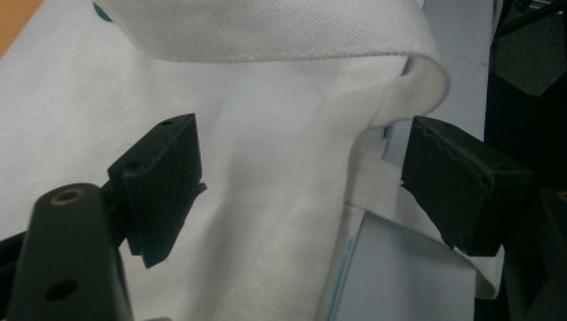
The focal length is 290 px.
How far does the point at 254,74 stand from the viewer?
149mm

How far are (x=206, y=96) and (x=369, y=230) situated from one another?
10.0 cm

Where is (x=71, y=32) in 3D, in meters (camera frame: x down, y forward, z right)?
(-0.069, 0.156, -0.115)

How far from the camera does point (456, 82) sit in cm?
15.8

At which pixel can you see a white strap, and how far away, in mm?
[280,26], 87 mm

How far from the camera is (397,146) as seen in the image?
5.69 inches

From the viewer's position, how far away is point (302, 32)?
0.283 feet

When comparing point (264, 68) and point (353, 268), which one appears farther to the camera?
point (264, 68)

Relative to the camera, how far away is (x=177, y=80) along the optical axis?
0.470 ft

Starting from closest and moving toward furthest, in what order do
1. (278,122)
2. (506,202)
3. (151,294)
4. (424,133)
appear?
(506,202), (424,133), (151,294), (278,122)

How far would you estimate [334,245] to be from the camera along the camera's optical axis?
0.401 feet

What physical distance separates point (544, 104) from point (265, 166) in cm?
33.5

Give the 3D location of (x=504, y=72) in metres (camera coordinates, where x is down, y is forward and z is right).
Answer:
(-0.266, 0.876, 0.680)

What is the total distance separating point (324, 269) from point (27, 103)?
0.159 meters

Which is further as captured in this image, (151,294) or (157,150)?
(151,294)

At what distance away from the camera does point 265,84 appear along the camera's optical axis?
148 mm

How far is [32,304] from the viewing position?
0.139 feet

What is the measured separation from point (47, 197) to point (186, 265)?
6.3 centimetres
